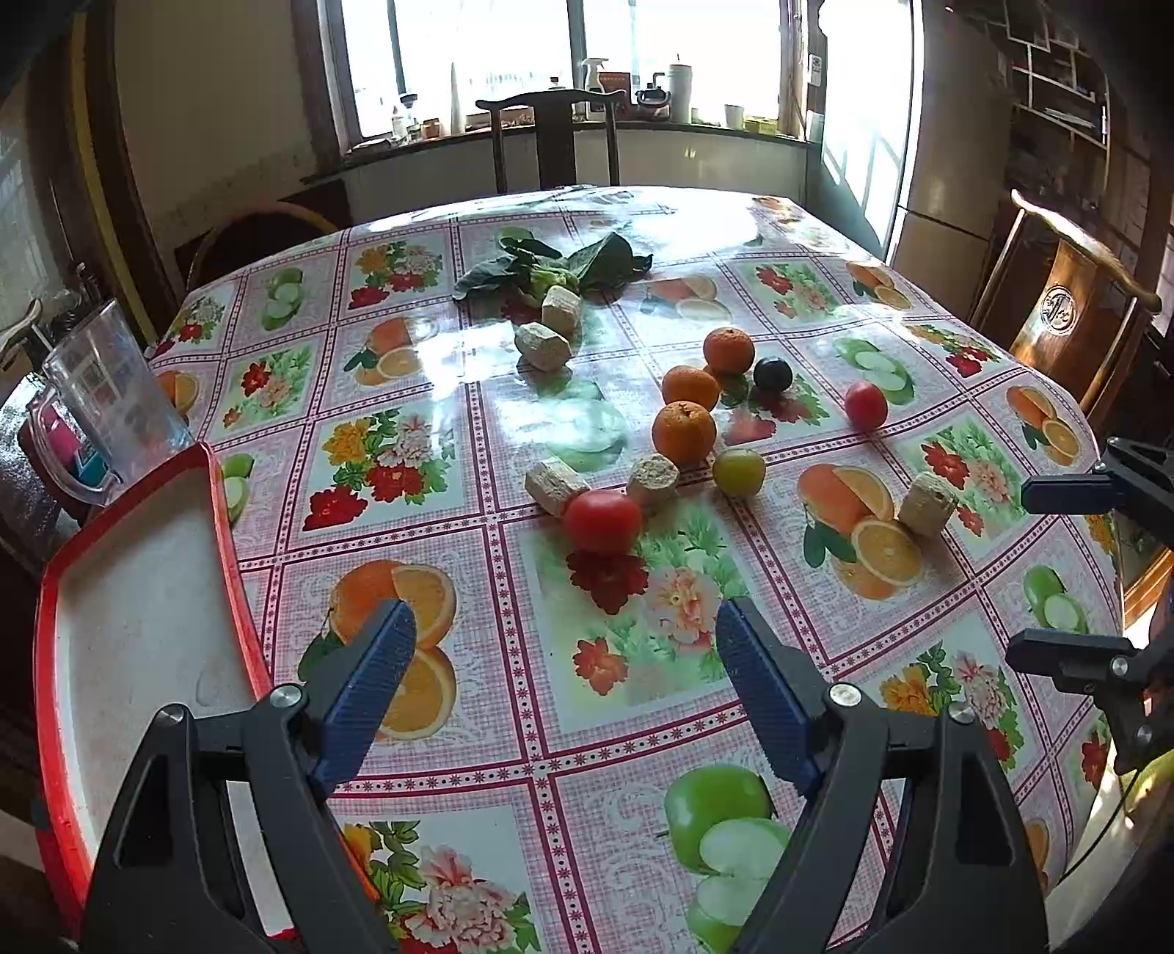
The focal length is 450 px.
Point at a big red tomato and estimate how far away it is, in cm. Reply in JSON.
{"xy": [601, 521], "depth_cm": 19.5}
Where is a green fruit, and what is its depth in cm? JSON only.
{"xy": [706, 796], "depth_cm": 13.3}
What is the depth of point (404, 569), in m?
0.208
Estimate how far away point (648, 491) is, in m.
0.215
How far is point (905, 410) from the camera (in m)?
0.264
